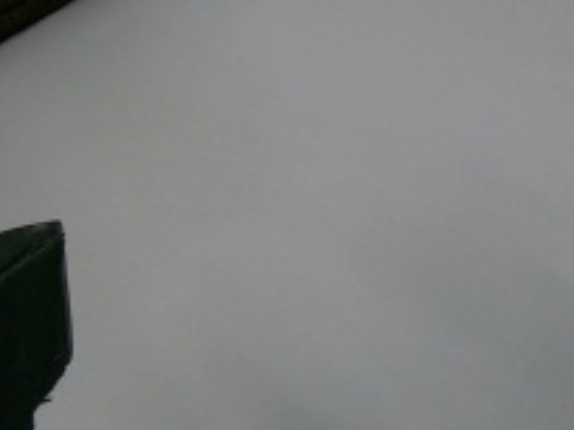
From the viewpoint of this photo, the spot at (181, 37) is 322 millimeters away.
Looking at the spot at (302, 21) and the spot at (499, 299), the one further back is the spot at (302, 21).
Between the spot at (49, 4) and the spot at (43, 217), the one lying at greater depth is the spot at (49, 4).
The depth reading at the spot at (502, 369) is 164 millimeters.
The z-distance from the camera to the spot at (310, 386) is 175 millimeters.
